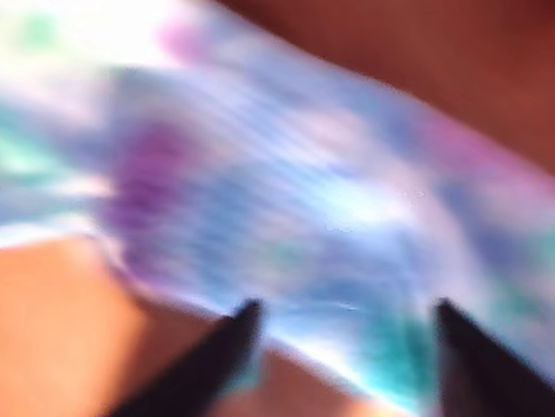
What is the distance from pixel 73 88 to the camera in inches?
7.15

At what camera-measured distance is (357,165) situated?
0.17 metres

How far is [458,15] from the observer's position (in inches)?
6.40

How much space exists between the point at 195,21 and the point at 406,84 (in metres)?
0.05

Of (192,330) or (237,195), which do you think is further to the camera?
(192,330)

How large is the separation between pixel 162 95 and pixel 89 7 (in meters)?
0.03

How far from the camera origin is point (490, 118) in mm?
167

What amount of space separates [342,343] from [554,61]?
3.07 inches

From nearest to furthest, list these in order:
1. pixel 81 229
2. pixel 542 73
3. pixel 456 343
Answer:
pixel 456 343
pixel 542 73
pixel 81 229

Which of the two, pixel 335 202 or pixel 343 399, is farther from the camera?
pixel 343 399

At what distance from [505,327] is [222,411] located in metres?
0.09

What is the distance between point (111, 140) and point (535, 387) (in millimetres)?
115

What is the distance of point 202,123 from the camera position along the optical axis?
0.17m

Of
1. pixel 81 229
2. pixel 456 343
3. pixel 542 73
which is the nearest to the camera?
pixel 456 343

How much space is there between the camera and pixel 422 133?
165 mm

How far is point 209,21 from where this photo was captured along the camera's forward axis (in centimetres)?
17.2

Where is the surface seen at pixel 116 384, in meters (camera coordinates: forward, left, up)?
(0.203, 0.041, -0.045)

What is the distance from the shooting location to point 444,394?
11.7 centimetres

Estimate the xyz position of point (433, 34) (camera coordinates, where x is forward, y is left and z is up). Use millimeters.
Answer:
(165, -34, 38)

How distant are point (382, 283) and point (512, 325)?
0.03 m

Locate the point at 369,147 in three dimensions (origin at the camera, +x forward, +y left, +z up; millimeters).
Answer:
(165, -20, 13)

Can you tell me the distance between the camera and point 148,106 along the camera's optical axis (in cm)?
17.6

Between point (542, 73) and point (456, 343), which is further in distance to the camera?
point (542, 73)
